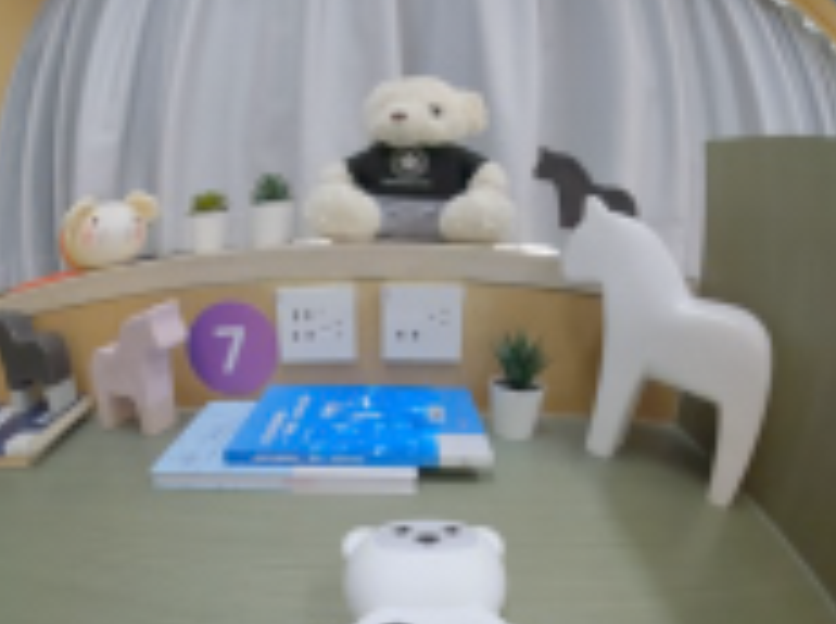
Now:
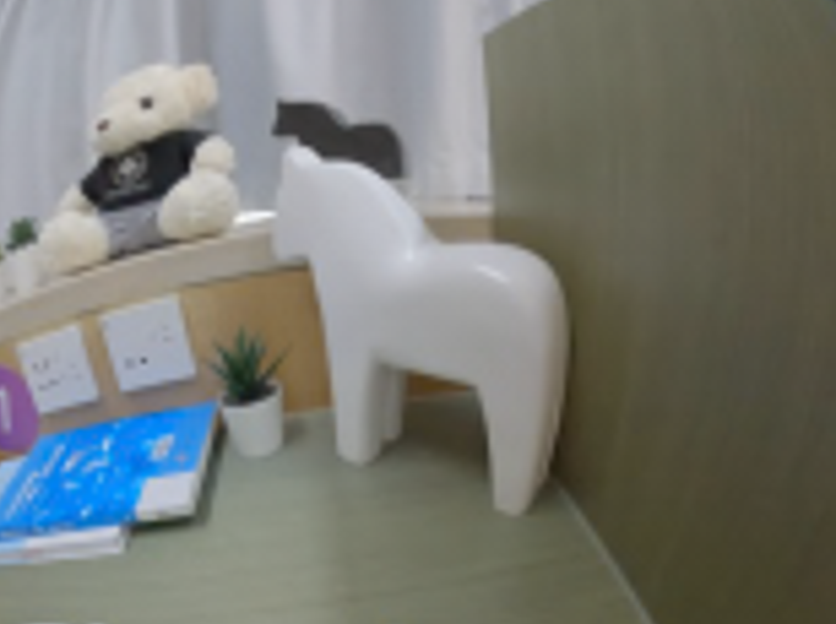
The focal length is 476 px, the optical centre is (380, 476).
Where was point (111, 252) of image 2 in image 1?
[378, 232]
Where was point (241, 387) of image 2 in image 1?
[519, 376]
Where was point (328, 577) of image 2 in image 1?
[615, 530]
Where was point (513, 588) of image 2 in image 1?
[736, 551]
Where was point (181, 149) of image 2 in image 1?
[461, 162]
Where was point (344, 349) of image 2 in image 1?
[620, 361]
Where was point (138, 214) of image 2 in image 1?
[416, 206]
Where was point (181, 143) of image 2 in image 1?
[459, 157]
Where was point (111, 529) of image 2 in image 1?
[409, 469]
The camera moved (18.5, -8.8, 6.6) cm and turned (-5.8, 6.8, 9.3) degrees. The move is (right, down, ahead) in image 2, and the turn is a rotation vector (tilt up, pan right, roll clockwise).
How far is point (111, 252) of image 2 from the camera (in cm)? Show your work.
In image 1: (378, 232)
Lens distortion: too large to triangulate
Depth by eye ≈ 42.0 cm
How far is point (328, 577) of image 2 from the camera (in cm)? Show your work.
In image 1: (615, 530)
Lens distortion: too large to triangulate
Depth by eye ≈ 31.0 cm
